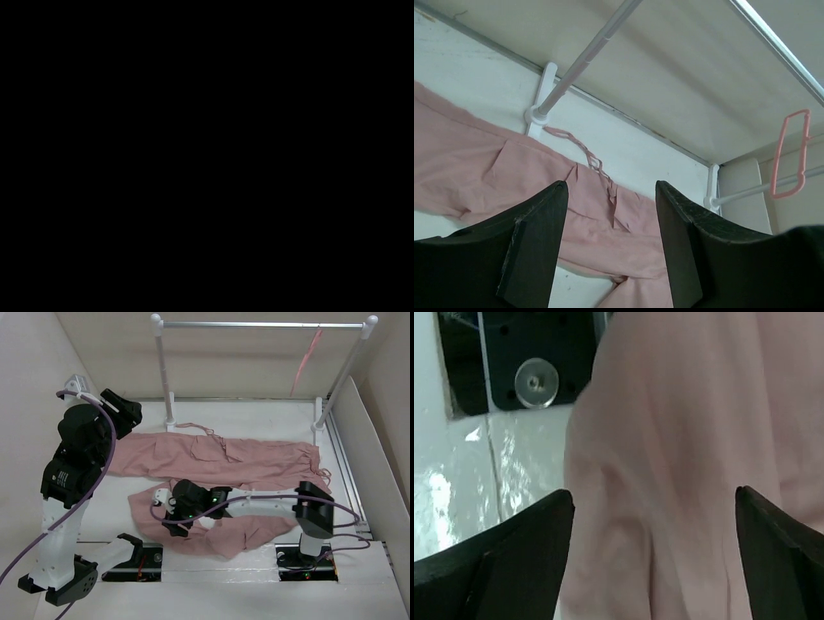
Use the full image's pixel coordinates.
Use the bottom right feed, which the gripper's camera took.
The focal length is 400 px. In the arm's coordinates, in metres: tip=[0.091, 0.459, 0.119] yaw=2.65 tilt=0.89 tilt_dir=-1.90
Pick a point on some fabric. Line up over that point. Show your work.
Fabric: at (788, 380)
Going straight down, the gripper lands at: (686, 478)
Error right in the image ≈ 0.055 m
Error up in the image ≈ 0.051 m
Image right, in the arm's axes = (cos(yaw), sin(yaw)) = (cos(2.65), sin(2.65)) = (-0.882, 0.472)
Image up, in the arm's axes = (-sin(yaw), cos(yaw)) = (-0.472, -0.882)
Move = error right · image right + error up · image up = 0.055 · (-0.882, 0.472) + 0.051 · (-0.472, -0.882) = (-0.073, -0.019) m
Target = tip + move = (0.091, 0.459) + (-0.073, -0.019) = (0.018, 0.440) m
Length of the move = √((-0.073)² + (-0.019)²) = 0.075 m
Lined up to begin with (within 0.02 m)? 0.075 ≥ 0.02, so no
